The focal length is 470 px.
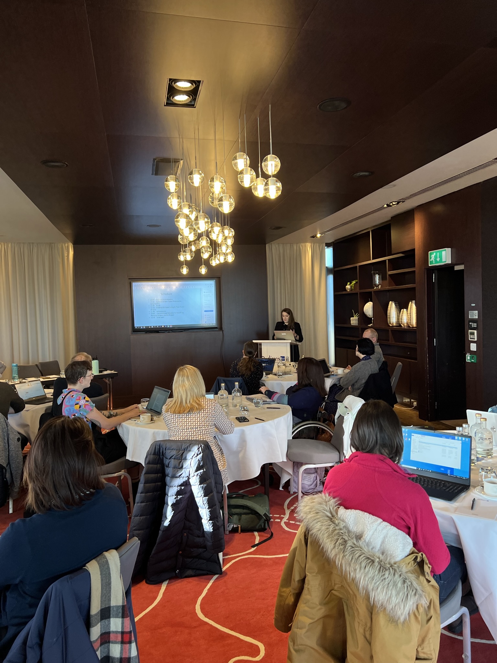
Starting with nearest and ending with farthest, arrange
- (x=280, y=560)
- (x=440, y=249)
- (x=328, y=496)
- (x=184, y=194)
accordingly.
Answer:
(x=328, y=496) → (x=280, y=560) → (x=184, y=194) → (x=440, y=249)

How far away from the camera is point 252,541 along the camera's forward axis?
3.52 metres

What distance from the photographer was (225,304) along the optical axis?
9.59 meters

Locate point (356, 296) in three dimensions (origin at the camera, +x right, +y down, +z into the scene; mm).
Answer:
(2614, -853, 11383)

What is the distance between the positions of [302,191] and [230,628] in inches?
177

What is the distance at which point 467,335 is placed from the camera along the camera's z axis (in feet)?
20.7

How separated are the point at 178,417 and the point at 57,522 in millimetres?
1735

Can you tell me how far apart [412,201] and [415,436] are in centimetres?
559

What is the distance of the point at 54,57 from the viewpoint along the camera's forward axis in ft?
8.32

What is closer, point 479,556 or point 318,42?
point 479,556

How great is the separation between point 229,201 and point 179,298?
241 inches

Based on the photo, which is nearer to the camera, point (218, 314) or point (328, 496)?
point (328, 496)

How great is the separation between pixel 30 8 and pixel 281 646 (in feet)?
10.7

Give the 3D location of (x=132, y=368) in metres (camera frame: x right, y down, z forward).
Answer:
(-2.29, 0.72, 9.21)

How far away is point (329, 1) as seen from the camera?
2.14m

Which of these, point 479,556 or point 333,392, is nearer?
point 479,556

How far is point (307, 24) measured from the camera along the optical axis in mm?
2295

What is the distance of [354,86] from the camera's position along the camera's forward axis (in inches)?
115

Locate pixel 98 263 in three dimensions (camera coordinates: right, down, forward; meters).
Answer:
(-2.92, -1.33, 9.13)

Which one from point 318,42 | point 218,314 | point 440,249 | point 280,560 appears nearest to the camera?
point 318,42

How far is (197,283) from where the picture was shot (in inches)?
374

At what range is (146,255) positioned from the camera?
9.26 metres

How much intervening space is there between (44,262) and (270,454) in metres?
8.43
